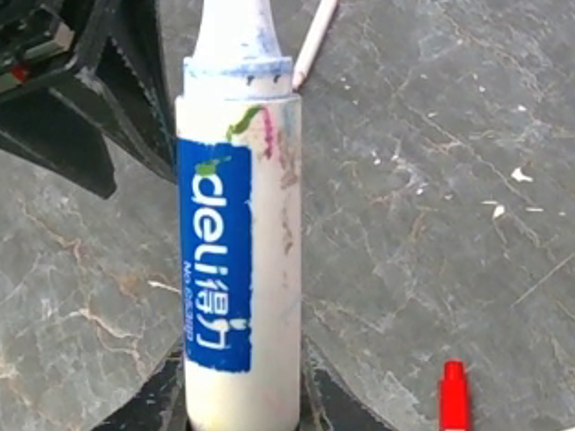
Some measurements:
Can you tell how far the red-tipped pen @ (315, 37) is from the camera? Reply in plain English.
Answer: 49.8 cm from the camera.
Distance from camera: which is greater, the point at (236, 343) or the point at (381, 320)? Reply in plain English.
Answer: That would be the point at (381, 320).
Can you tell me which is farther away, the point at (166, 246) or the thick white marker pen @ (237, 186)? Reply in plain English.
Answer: Probably the point at (166, 246).
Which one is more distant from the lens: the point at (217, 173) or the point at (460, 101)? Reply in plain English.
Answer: That's the point at (460, 101).
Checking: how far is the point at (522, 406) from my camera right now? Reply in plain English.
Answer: Maybe 34.8 cm.
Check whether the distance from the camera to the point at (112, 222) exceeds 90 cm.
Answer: No.
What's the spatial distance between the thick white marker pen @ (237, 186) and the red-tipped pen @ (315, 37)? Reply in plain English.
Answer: Somewhere around 42.3 cm.
